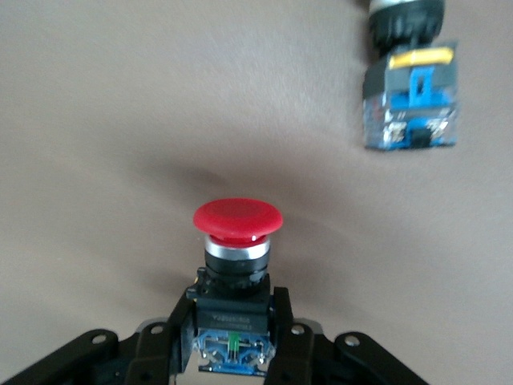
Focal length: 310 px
Q1. The red button at [237, 222]: how wide in centimetres? Answer in JSON.
A1. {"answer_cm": 3.7}

Q2. What's the depth to the red button at [237, 222] in centimetres? Answer in JSON.
A2. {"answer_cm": 12.8}

